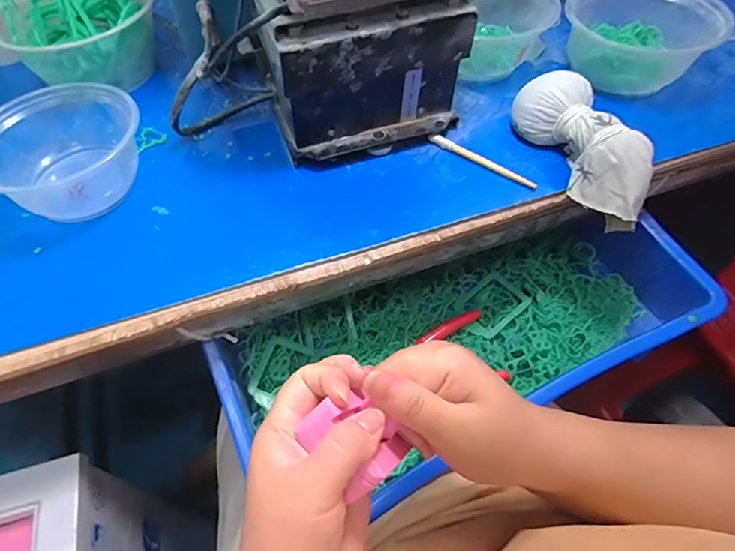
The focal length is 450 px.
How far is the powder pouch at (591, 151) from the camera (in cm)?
37.6
